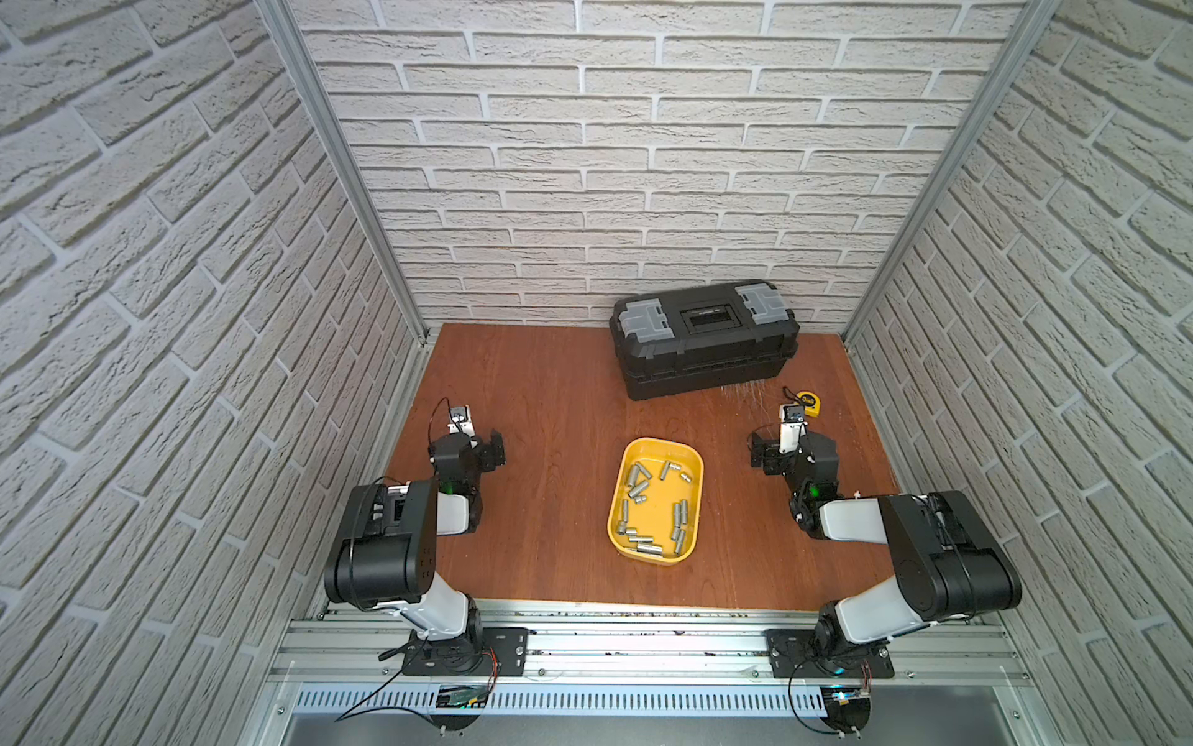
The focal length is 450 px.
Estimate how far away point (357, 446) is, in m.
0.979
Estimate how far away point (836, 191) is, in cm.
95.8
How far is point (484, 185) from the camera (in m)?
0.949
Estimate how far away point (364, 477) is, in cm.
100.8
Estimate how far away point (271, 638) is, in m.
0.739
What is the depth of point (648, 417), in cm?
106.6
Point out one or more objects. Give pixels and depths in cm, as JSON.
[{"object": "black plastic toolbox", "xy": [676, 344], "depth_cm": 97.4}]
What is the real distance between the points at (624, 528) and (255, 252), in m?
0.770
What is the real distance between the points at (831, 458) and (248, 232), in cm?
95.9
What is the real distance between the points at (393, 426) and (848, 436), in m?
1.077
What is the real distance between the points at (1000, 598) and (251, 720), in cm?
103.2
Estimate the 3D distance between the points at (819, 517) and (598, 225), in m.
0.741
